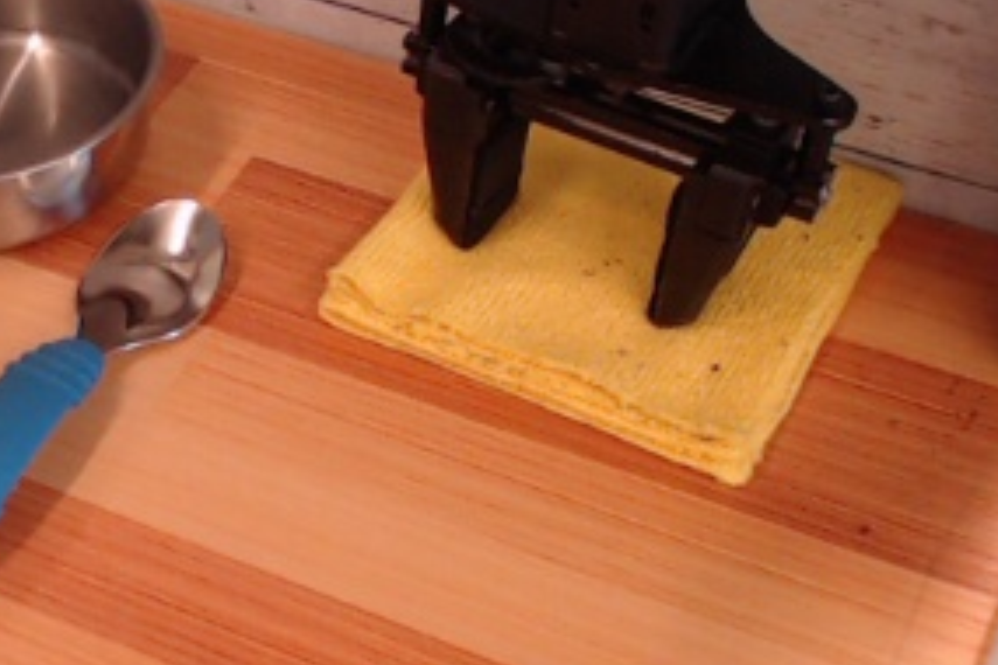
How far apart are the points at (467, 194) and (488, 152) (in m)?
0.011
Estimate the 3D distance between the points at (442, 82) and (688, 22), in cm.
5.8
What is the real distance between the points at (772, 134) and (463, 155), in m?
0.071
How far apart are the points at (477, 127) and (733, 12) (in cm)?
6.1
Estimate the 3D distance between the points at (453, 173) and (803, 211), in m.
0.082
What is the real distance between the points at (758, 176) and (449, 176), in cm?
7.6
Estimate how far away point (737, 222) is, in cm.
45.5
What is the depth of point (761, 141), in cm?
45.1
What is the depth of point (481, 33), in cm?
47.7
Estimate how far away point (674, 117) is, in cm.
46.8
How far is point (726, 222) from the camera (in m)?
0.456
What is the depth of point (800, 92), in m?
0.445
